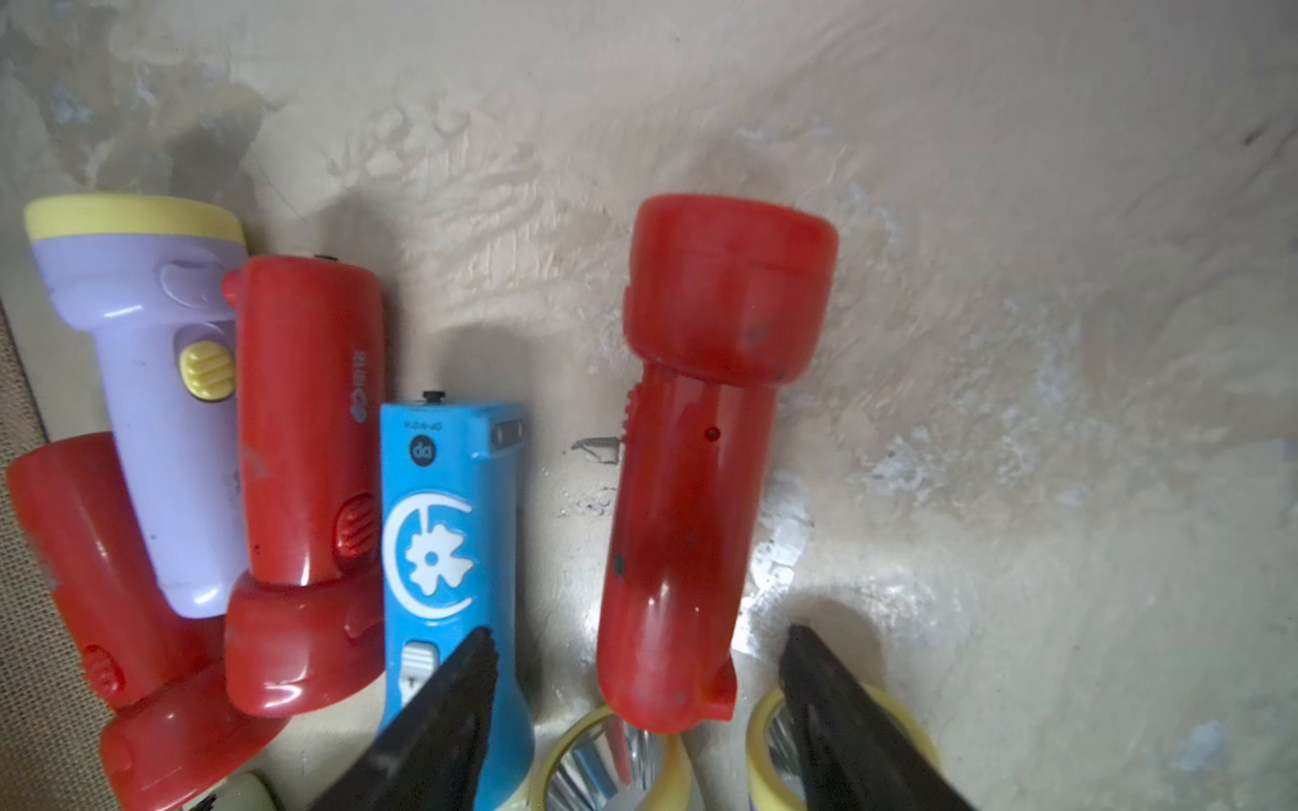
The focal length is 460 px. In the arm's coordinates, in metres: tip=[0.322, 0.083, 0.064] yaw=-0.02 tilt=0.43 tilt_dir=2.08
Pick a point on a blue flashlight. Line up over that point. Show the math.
Blue flashlight: pixel (450, 526)
Spot straight below the gripper: (652, 640)
Offset right in the image ≈ -0.057 m
Offset up in the image ≈ 0.016 m
Image right, in the arm's axes = (cos(yaw), sin(yaw)) = (cos(-0.02), sin(-0.02)) = (1.000, -0.020)
Image up, in the arm's axes = (-sin(yaw), cos(yaw)) = (0.020, 1.000)
Move = offset right * image right + offset up * image up = -0.057 * (1.000, -0.020) + 0.016 * (0.020, 1.000) = (-0.057, 0.017) m
Target = tip + move = (0.322, 0.083) + (-0.057, 0.017) = (0.265, 0.100) m
Length of the move = sqrt((-0.057)^2 + 0.017^2) = 0.059 m
Lined up already (within 0.02 m)? 0.059 >= 0.02, so no
